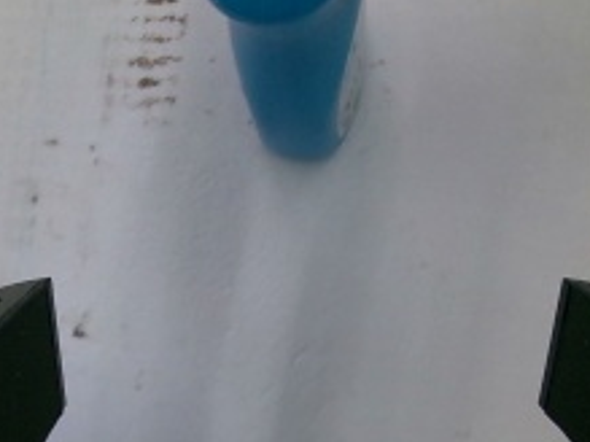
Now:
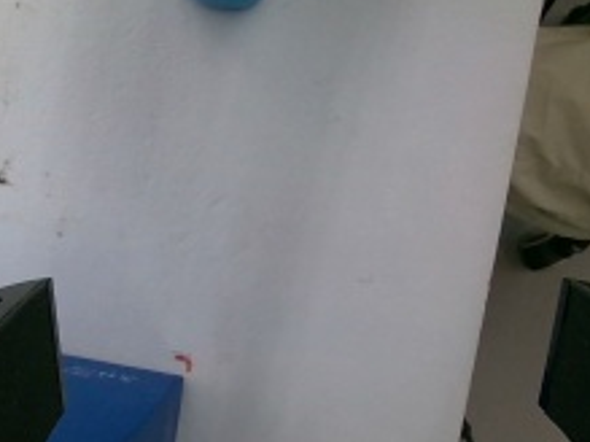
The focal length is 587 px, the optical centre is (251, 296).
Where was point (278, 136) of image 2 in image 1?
[362, 283]
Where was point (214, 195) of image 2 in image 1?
[296, 346]
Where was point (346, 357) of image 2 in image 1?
out of view
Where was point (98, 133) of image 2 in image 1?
[176, 285]
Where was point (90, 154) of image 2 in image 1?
[168, 306]
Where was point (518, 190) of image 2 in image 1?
out of view
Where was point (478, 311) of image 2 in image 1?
out of view
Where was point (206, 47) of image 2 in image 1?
[283, 196]
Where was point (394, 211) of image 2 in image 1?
[490, 359]
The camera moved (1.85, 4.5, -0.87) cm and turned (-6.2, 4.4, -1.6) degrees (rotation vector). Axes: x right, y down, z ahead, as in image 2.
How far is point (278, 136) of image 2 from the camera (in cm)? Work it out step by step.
Same point in image 1: (362, 283)
Lens distortion: small
With the camera's turn undone = (362, 283) rotated by (6.2, -4.4, 1.6) degrees = (318, 222)
Disparity in y = 222 - 136 = 86 px
Pixels from centre = 222 - 296 = -74 px
Depth = (focal length * move down - pixels from centre * move ahead) / disparity = (587 * 4.5 - (-74) * (-0.87)) / 86 = (2641.5 - 64.38) / 86 = 2577.12 / 86 = 30.0 cm
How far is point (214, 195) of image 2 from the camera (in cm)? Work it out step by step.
Same point in image 1: (296, 346)
Lens distortion: small
With the camera's turn undone = (296, 346) rotated by (6.2, -4.4, 1.6) degrees = (250, 283)
Disparity in y = 283 - 195 = 88 px
Pixels from centre = 283 - 296 = -13 px
Depth = (focal length * move down - pixels from centre * move ahead) / disparity = (587 * 4.5 - (-13) * (-0.87)) / 88 = (2641.5 - 11.31) / 88 = 2630.19 / 88 = 29.9 cm
